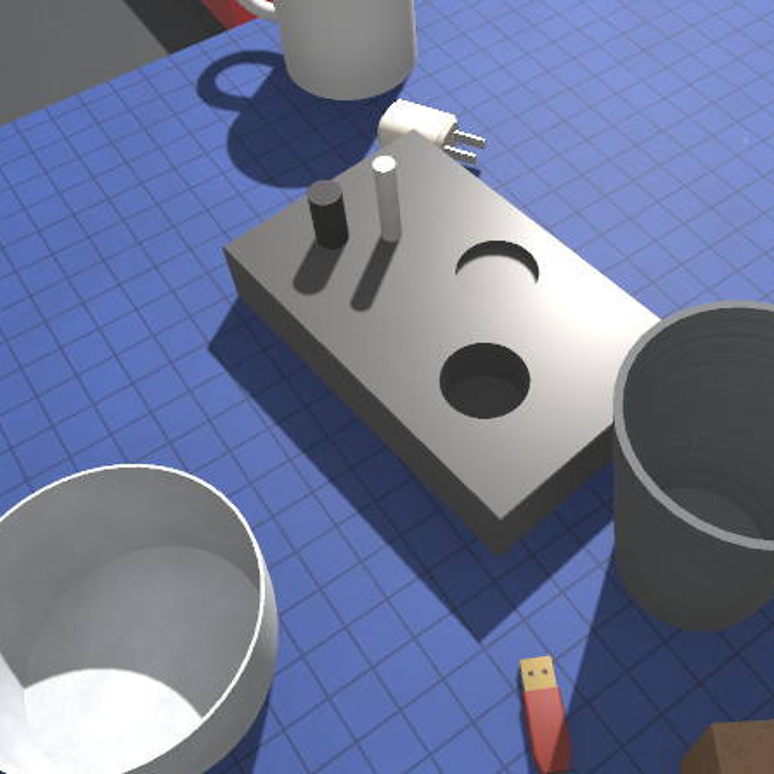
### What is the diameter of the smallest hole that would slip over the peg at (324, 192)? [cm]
1.5

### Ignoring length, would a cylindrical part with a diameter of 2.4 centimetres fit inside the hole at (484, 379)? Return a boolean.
True

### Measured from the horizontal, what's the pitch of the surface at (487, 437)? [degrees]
0

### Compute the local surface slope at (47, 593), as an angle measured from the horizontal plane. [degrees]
78

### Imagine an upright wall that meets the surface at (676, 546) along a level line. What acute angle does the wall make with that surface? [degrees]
7

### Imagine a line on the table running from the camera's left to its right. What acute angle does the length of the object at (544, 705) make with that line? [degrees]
85

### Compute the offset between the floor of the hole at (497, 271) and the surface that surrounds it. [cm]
0.5

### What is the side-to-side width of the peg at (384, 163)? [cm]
1.0

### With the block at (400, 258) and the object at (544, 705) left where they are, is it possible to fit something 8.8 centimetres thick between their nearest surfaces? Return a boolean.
False

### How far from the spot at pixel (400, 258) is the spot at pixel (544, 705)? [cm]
19.8

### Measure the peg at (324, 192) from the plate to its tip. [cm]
2.9

